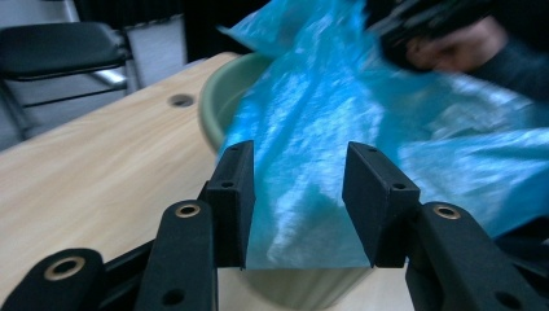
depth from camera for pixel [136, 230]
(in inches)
13.1
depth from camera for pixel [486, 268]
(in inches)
2.0
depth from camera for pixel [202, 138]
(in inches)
18.7
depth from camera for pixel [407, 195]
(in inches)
2.8
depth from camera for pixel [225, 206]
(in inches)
2.9
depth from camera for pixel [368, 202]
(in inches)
3.3
